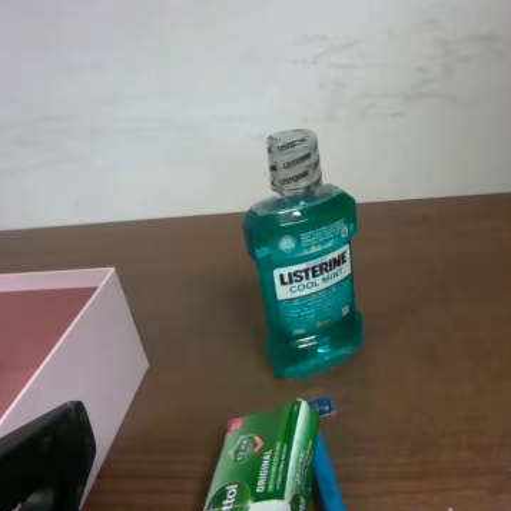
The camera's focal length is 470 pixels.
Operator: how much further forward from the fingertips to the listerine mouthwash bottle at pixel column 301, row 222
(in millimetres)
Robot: 200 millimetres
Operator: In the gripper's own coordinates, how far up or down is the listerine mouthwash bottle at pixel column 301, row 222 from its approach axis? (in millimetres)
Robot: 30 millimetres down
